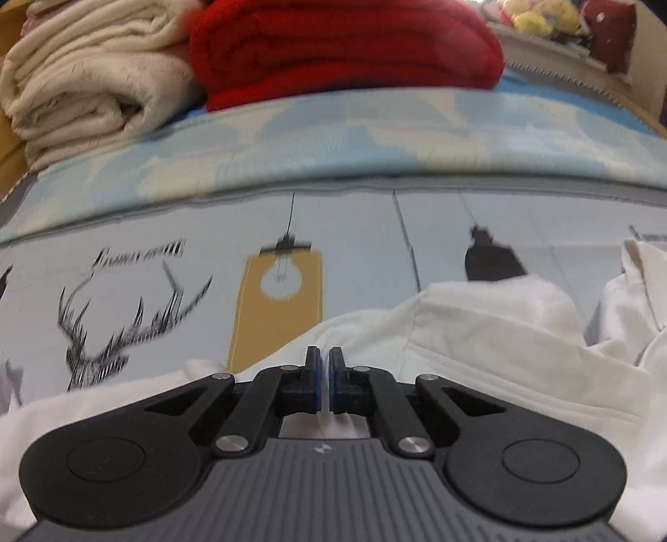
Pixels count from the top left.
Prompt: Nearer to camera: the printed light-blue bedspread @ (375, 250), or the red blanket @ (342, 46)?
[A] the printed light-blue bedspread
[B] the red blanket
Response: [A] the printed light-blue bedspread

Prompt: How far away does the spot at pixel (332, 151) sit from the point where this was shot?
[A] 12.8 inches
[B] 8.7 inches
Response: [A] 12.8 inches

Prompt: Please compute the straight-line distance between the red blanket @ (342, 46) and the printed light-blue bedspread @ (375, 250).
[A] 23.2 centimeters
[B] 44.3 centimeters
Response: [B] 44.3 centimeters

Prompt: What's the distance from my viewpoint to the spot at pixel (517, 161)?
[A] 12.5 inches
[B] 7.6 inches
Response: [A] 12.5 inches

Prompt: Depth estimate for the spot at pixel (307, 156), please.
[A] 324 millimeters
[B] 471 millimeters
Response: [A] 324 millimeters

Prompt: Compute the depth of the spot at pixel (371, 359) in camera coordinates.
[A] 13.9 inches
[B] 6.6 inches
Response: [B] 6.6 inches

